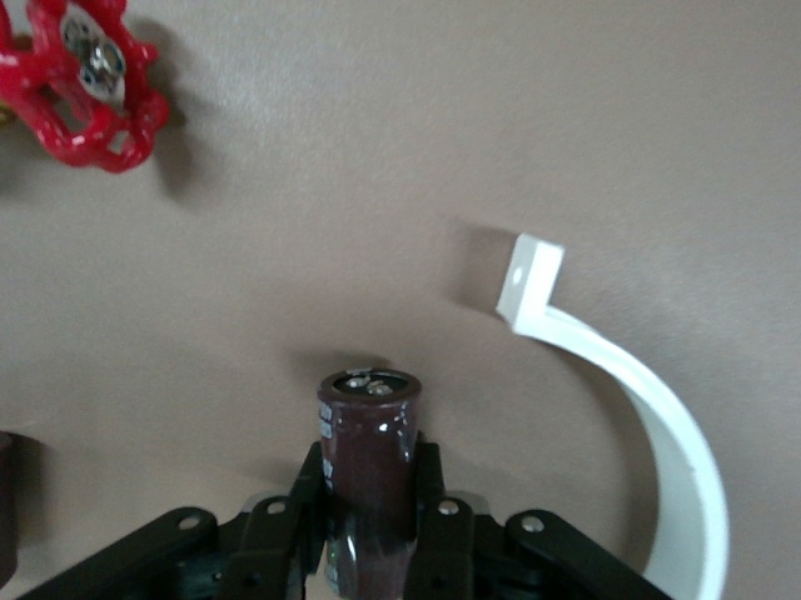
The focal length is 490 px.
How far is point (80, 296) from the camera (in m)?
0.152
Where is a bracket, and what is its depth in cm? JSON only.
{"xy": [672, 431], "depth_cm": 13.8}
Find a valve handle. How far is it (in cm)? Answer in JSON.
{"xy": [83, 75], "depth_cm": 10.8}
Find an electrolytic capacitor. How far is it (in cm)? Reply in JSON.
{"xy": [368, 469], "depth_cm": 12.7}
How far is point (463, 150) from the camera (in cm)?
14.7
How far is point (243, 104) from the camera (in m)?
0.143
